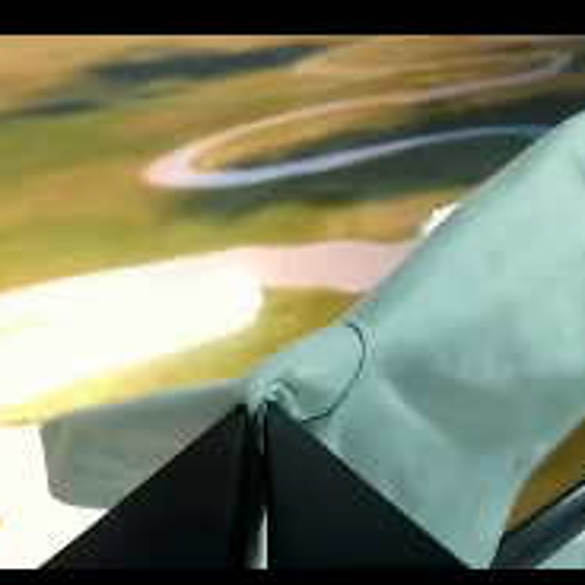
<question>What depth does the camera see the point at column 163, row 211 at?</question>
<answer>About 56.8 cm.</answer>
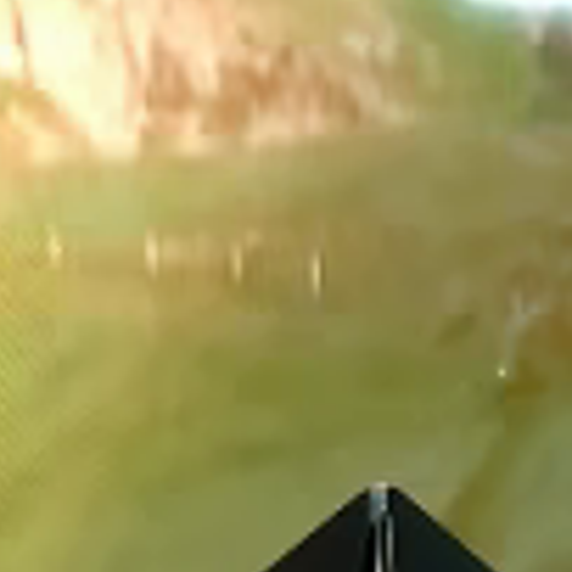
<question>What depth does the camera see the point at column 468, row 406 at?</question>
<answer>About 43.8 cm.</answer>
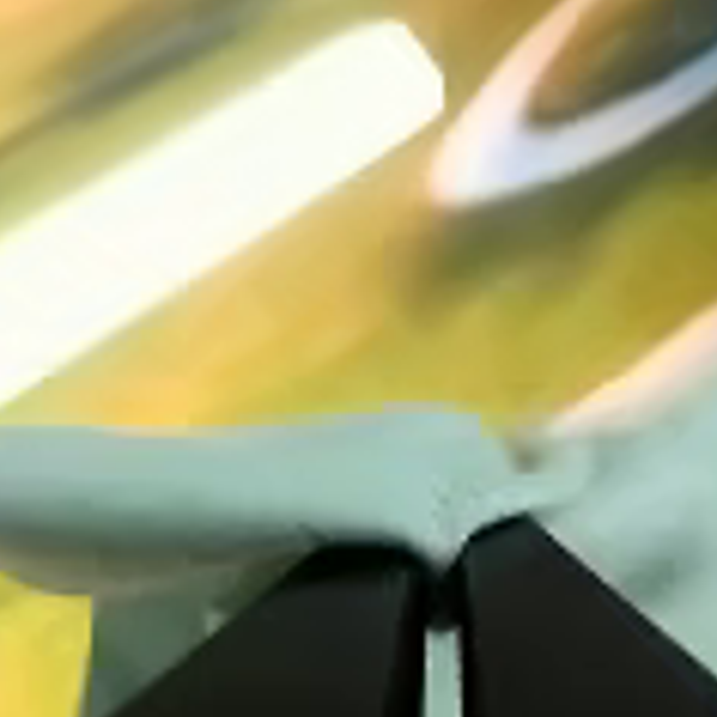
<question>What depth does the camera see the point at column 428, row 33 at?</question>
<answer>About 46.6 cm.</answer>
